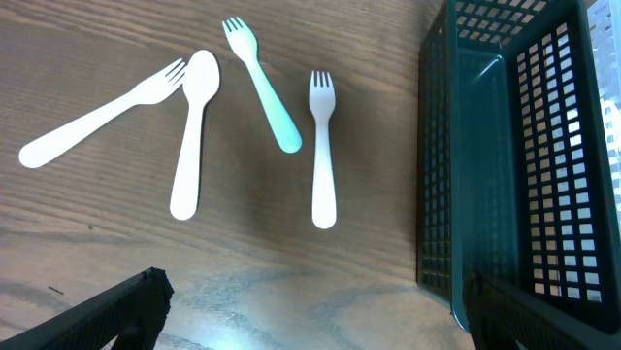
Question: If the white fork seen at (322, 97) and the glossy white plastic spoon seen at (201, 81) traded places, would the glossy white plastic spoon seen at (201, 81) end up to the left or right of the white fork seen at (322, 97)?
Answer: right

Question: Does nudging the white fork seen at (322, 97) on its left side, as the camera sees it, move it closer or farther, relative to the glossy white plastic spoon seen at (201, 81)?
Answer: farther

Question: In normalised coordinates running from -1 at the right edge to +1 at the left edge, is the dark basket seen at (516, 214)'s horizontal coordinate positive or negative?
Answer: negative

